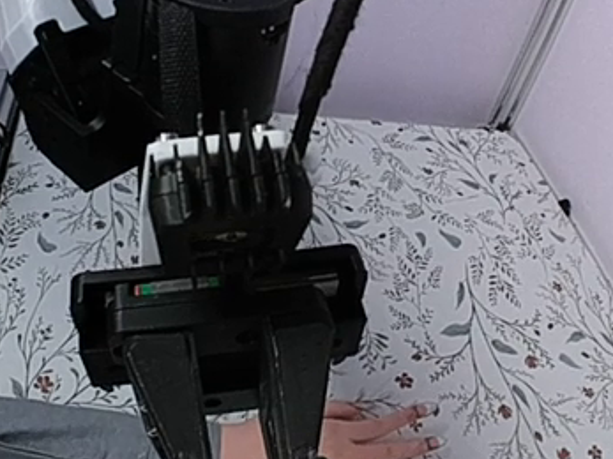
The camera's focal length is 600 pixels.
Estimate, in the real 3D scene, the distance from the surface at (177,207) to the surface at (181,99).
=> 0.08 metres
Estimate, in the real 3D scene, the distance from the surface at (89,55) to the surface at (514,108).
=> 0.78 metres
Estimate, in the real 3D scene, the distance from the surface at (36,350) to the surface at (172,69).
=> 0.36 metres
